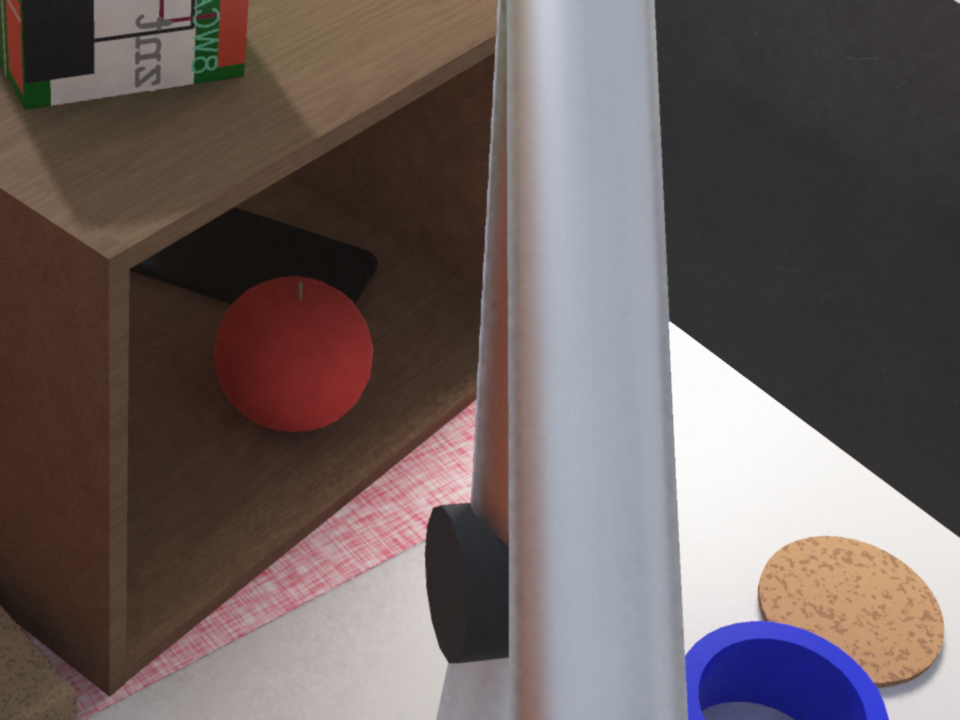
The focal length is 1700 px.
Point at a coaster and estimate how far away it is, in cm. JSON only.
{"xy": [855, 604], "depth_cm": 86.1}
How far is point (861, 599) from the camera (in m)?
0.86
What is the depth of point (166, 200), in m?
0.62
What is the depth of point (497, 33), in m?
0.53
